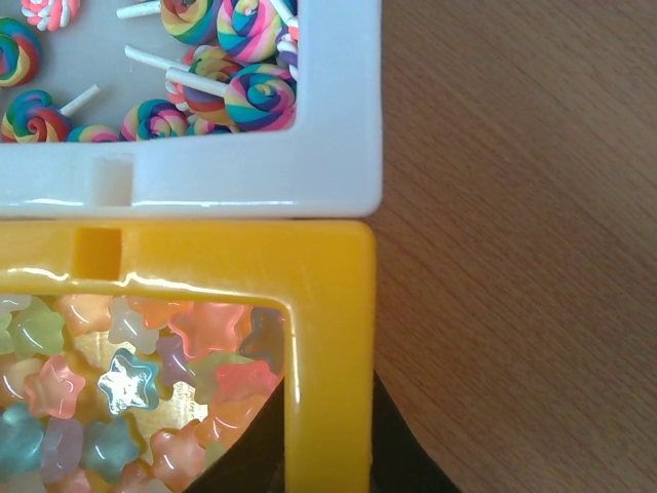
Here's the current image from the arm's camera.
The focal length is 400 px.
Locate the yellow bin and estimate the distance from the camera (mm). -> (329,298), 68 mm
